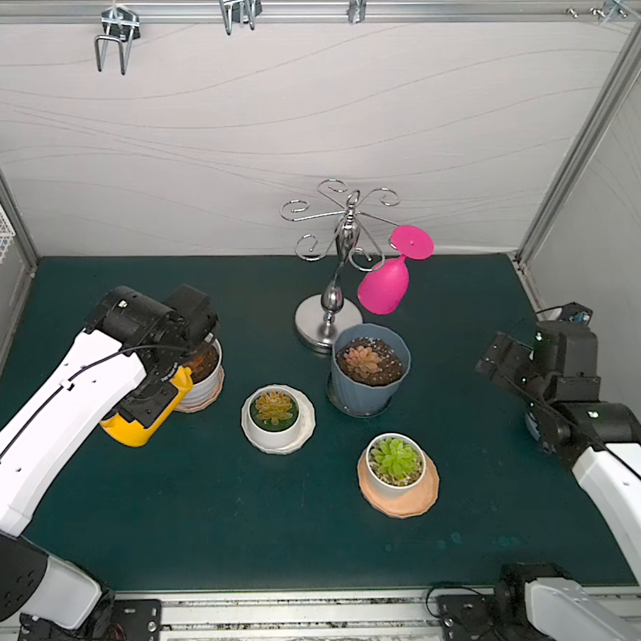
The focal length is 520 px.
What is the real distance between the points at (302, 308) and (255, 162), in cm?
32.2
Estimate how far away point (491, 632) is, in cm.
74.1
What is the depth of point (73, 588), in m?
0.59
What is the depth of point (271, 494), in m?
0.88
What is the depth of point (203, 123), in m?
1.00
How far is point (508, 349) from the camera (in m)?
0.73
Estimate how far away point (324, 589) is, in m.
0.78
